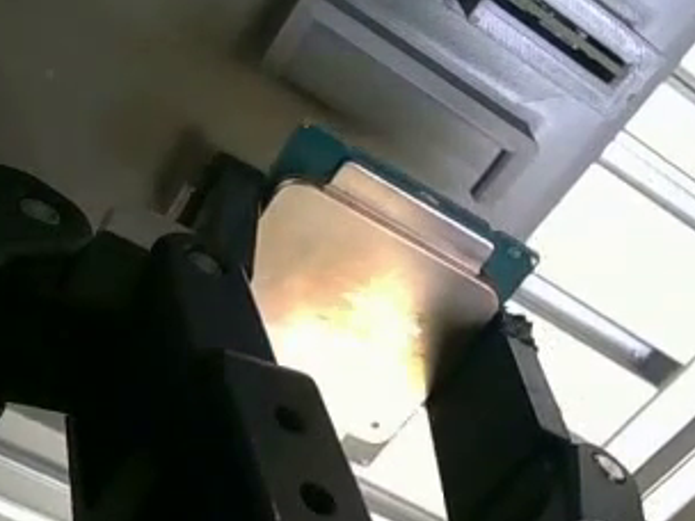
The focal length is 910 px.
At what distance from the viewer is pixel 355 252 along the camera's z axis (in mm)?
139

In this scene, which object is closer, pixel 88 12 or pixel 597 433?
pixel 88 12

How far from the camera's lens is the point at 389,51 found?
0.18 meters

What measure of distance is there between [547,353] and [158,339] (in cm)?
15.7

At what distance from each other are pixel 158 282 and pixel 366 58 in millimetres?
90

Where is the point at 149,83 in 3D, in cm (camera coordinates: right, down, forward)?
(-4.2, -3.7, 19.2)

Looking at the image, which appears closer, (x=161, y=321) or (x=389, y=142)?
(x=161, y=321)

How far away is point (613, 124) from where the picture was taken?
198 millimetres

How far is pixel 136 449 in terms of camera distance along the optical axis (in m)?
0.09

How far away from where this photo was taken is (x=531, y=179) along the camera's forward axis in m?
0.20

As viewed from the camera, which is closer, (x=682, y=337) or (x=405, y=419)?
(x=405, y=419)

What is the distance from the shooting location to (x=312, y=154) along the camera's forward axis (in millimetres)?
134

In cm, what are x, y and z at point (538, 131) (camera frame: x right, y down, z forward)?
(4.1, -2.8, 19.7)

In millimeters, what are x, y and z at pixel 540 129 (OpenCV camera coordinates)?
(41, -28, 197)

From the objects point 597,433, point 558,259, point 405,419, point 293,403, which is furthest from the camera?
point 597,433

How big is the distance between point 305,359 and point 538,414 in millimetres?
40

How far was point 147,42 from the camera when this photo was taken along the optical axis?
18.8 cm

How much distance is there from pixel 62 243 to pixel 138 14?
96 mm

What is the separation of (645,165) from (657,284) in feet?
0.11

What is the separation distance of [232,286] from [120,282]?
0.045ft

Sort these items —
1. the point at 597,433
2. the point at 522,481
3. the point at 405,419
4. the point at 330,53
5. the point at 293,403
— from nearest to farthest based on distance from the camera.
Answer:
1. the point at 293,403
2. the point at 522,481
3. the point at 405,419
4. the point at 330,53
5. the point at 597,433

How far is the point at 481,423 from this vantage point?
0.457 ft

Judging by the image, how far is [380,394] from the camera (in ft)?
0.50
